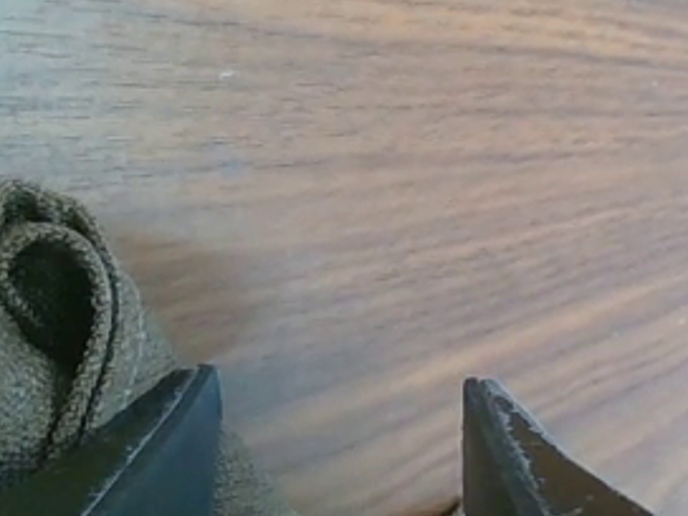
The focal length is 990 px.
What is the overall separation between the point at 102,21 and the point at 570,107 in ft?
0.384

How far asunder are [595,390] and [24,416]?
0.163 m

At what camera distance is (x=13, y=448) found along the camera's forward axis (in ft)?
0.394

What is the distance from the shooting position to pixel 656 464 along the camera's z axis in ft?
0.918

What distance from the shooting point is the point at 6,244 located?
0.124 meters

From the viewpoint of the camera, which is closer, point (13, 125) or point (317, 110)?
point (13, 125)

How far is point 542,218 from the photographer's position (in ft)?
0.713

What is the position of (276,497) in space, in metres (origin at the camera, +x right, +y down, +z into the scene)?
(-0.011, 0.040, 0.167)

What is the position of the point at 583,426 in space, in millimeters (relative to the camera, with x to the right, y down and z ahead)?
(60, 42, 246)

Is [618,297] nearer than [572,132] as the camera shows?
No

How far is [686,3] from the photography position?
0.246 meters

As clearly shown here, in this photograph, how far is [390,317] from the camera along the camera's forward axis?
18.8cm

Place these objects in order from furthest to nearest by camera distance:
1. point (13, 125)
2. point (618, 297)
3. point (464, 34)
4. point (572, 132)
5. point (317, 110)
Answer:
point (618, 297), point (572, 132), point (464, 34), point (317, 110), point (13, 125)

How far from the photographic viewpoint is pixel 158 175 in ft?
0.479

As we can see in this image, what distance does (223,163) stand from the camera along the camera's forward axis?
0.154m

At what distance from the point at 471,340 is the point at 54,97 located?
0.350 ft

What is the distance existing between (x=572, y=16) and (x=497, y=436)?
0.126 meters

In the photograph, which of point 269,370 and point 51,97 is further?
point 269,370

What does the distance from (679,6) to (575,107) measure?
1.98 inches

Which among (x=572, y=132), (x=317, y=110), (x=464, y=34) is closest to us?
(x=317, y=110)

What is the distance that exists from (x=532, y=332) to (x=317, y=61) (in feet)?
0.296

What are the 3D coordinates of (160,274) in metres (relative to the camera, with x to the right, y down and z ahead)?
(-0.027, 0.002, 0.150)

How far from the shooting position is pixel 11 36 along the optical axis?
12.7 centimetres
